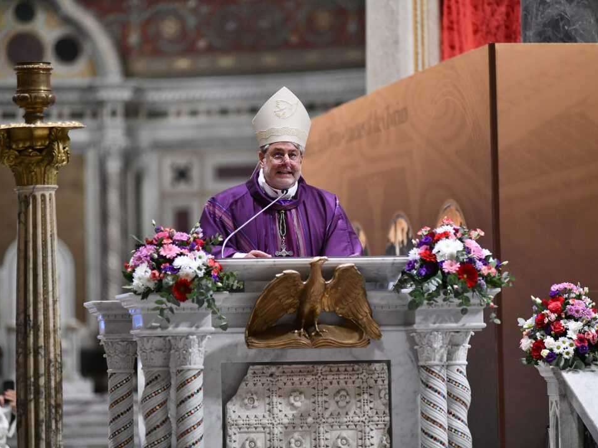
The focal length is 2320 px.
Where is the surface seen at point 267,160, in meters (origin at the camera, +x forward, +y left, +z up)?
(11.52, 0.16, 0.32)

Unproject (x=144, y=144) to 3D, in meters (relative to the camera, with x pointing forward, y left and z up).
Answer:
(28.91, 1.92, 1.00)

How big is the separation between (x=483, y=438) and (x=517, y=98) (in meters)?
2.09

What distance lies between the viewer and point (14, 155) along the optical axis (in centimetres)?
1138

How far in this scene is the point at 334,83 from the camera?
27.9 metres

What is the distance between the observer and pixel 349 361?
9914 mm

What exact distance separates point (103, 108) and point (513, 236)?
15.3 meters

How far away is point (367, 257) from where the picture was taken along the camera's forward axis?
32.2 feet

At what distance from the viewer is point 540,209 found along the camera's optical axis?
14036mm

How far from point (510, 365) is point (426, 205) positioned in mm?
2431

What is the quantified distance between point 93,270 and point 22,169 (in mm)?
17204

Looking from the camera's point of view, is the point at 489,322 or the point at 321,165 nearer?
the point at 489,322

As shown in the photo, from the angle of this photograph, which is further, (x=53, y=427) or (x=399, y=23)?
(x=399, y=23)

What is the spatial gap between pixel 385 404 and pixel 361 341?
329mm

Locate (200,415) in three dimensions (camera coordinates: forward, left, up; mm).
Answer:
(9438, 398, -778)

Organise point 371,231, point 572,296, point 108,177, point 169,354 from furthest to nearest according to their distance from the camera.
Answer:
point 108,177 > point 371,231 > point 572,296 > point 169,354

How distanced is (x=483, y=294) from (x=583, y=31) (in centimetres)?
588

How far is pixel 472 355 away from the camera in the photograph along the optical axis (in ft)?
47.4

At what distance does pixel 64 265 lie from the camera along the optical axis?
28630mm

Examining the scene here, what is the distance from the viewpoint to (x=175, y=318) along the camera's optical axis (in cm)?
945

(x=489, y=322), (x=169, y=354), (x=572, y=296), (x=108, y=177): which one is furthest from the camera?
(x=108, y=177)

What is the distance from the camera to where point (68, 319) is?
27.9m

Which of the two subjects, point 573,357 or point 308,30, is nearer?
point 573,357
